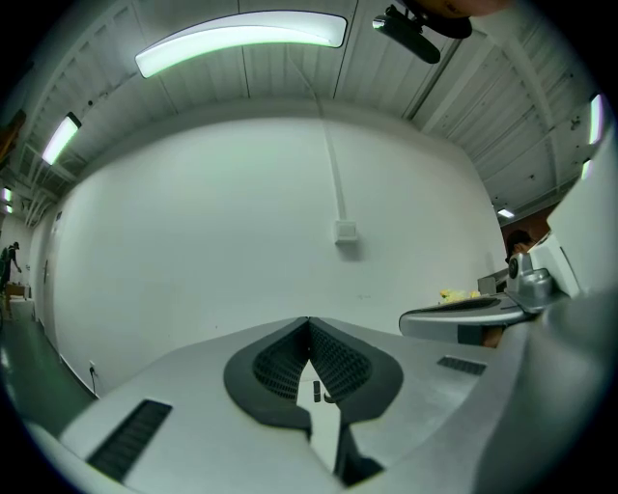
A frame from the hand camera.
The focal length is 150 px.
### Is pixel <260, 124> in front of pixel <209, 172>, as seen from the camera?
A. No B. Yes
A. No

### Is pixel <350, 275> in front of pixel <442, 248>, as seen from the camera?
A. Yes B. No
A. Yes

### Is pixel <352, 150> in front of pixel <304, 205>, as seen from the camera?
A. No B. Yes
A. No

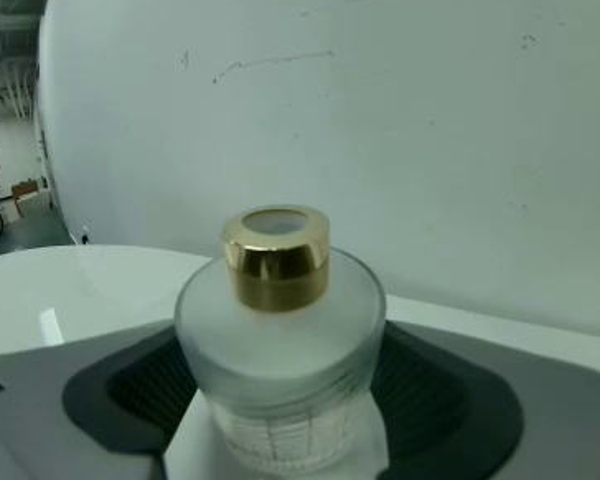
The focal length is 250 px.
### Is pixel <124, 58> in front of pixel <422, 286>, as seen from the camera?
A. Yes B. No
B. No

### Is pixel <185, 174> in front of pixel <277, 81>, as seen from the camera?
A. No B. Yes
A. No

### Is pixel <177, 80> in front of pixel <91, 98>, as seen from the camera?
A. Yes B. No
A. Yes

